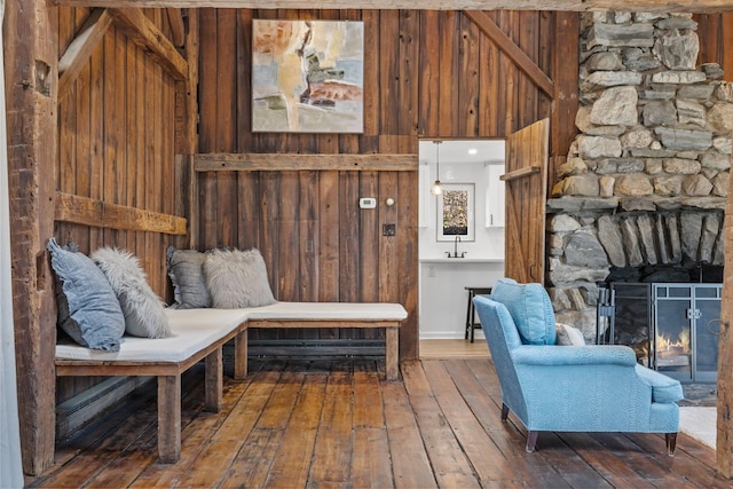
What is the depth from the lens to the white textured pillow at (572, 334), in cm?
284.6
